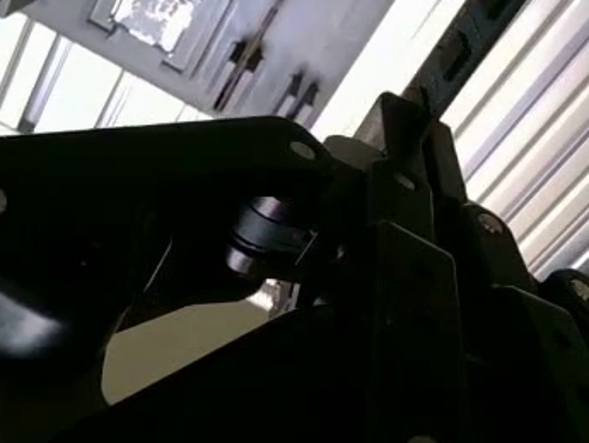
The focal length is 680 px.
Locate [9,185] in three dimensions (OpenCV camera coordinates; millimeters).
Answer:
(-32, -4, 81)

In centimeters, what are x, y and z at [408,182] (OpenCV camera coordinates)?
(2.1, -0.7, 11.9)

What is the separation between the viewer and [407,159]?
0.130 m

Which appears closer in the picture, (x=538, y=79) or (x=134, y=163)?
(x=134, y=163)

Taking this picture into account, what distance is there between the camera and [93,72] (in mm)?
396

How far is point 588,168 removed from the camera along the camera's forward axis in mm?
387

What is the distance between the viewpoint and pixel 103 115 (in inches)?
16.25

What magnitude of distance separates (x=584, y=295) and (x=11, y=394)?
0.086 m

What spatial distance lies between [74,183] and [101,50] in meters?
0.319

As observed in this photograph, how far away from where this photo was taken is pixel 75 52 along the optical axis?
15.37 inches

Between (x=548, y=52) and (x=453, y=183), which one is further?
(x=548, y=52)

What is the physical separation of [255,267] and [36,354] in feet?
0.128

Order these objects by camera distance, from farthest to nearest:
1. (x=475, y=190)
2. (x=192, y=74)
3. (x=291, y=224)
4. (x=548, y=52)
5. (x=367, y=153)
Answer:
(x=475, y=190)
(x=192, y=74)
(x=548, y=52)
(x=367, y=153)
(x=291, y=224)

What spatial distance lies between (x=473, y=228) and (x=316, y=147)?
3.1 centimetres

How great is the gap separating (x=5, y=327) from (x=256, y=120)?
5.3cm

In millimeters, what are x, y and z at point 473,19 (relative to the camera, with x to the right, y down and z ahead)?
(40, -45, 144)

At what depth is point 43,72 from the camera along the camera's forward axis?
401 millimetres

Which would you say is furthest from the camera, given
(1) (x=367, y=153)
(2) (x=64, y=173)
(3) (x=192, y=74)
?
(3) (x=192, y=74)

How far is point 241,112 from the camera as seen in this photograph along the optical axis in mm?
390

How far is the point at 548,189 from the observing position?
1.303 feet

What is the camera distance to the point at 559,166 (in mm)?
389

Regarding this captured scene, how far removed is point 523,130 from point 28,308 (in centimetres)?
35.2

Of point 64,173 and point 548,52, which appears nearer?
point 64,173
